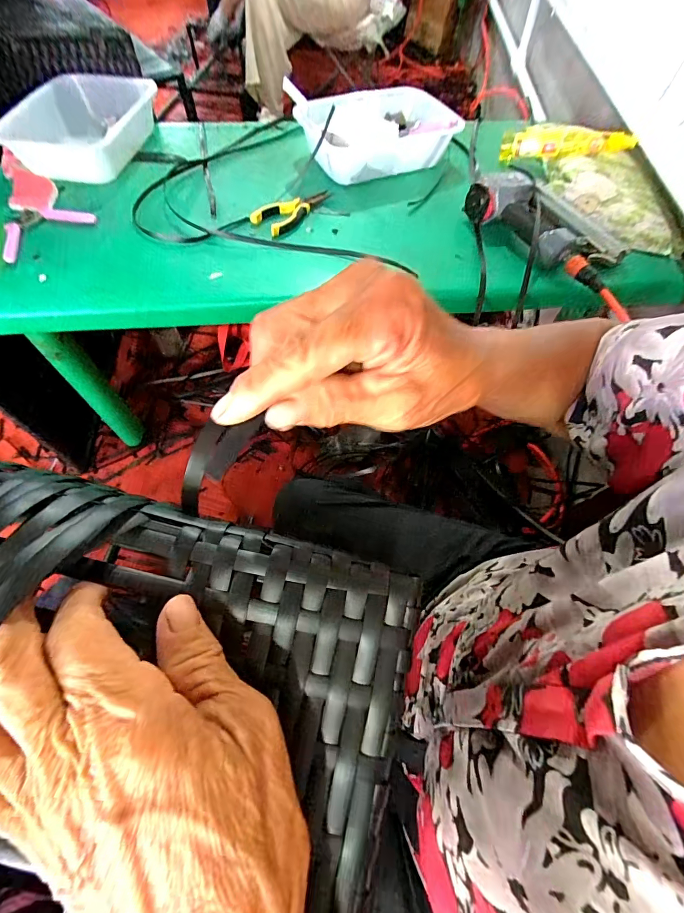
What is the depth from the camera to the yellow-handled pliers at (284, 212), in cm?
66.1
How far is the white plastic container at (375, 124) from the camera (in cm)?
72.0
